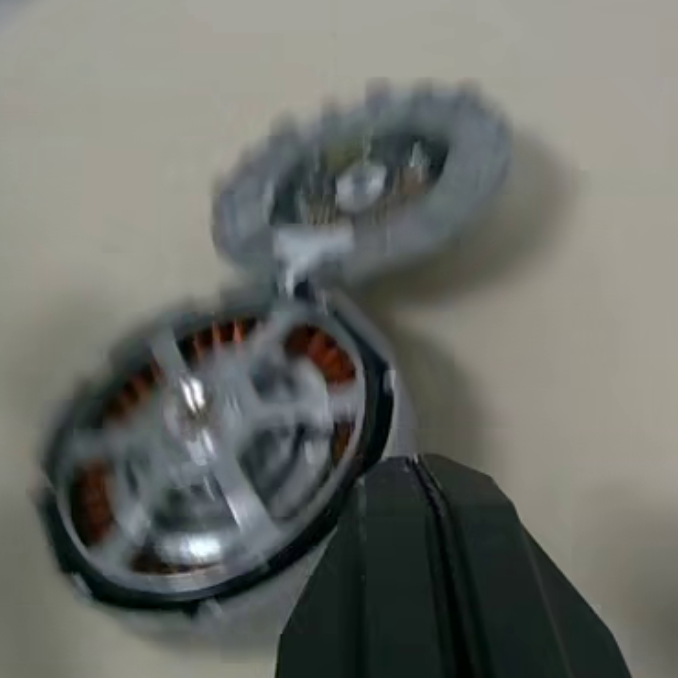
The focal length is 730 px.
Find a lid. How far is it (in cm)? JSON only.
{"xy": [356, 193], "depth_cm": 22.2}
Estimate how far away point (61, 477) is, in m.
0.19
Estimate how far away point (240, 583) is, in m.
0.15
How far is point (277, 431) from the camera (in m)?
0.18
